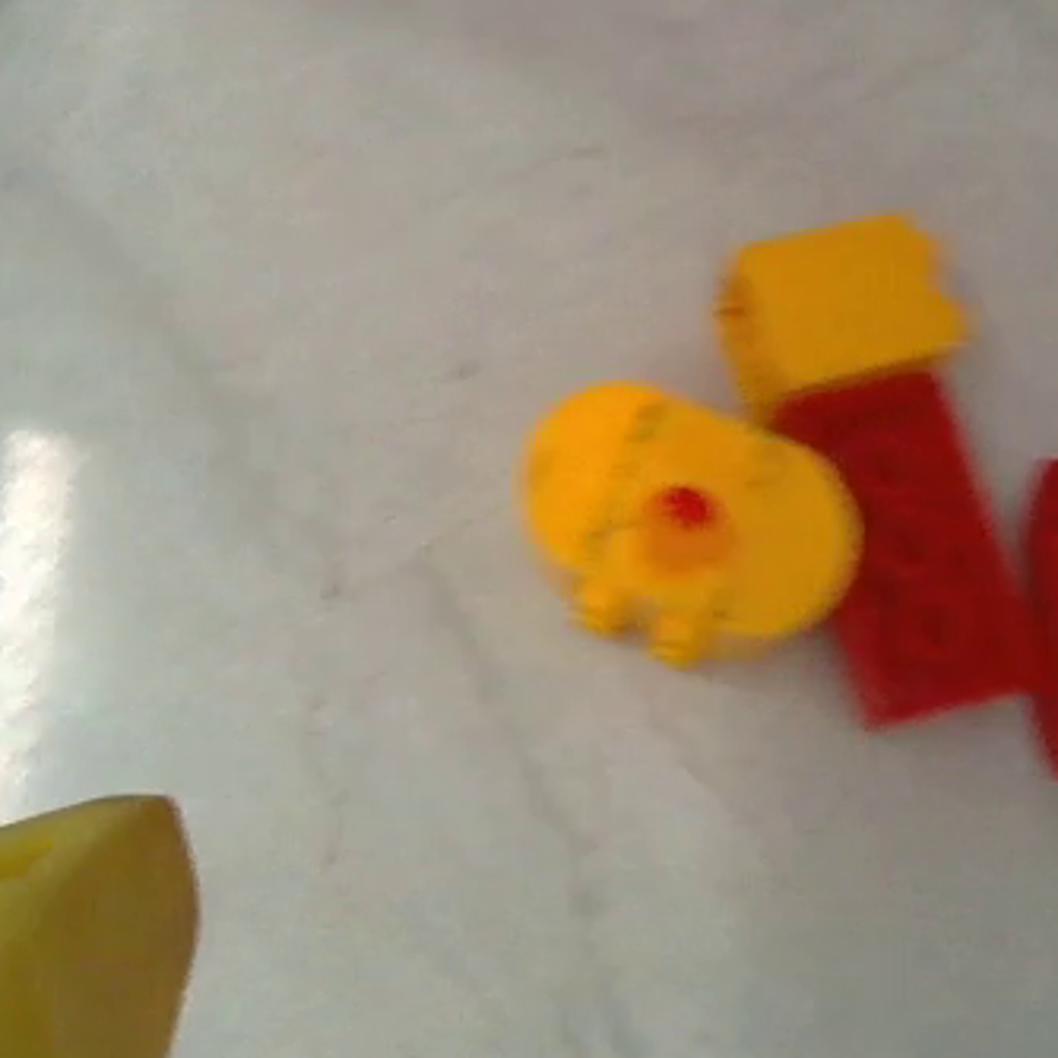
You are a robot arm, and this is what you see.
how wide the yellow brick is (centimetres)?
3.2 centimeters
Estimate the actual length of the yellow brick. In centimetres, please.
4.6 centimeters
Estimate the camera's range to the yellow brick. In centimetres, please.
24.5 centimeters
